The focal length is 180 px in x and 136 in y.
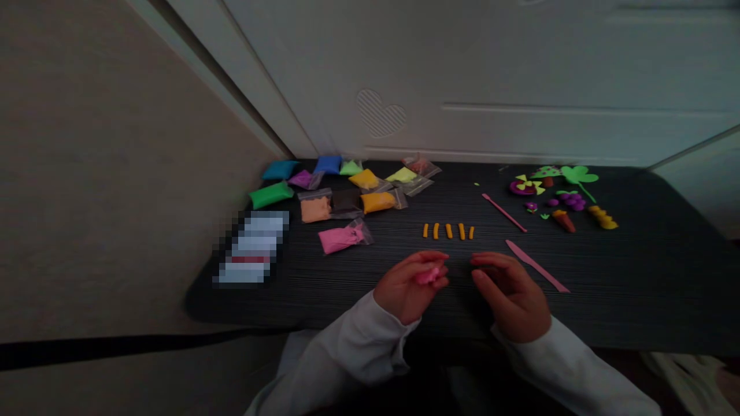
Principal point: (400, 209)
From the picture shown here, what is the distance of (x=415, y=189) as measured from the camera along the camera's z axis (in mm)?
331

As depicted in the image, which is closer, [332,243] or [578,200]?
[332,243]

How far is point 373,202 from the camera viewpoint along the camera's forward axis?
0.304 metres

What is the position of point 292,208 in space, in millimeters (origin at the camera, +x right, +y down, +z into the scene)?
(-190, -3, 321)

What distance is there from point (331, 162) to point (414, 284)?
32.3 centimetres

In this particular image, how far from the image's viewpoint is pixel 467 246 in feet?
0.934

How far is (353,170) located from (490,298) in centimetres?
33.9

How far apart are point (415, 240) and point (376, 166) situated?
0.804 feet

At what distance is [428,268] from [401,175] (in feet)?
0.763

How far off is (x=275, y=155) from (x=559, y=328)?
1.771ft

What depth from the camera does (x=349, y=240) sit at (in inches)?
10.67

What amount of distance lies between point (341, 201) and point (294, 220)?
93 mm

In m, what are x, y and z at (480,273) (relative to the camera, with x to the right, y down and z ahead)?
(0.087, 0.094, 0.200)

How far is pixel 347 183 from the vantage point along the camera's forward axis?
1.124 feet

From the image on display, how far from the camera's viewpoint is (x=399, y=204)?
311 millimetres

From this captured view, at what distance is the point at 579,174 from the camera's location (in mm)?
358

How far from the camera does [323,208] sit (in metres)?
0.303

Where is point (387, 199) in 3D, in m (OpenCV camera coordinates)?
(-0.022, -0.023, 0.306)

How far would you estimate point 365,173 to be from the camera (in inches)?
13.94
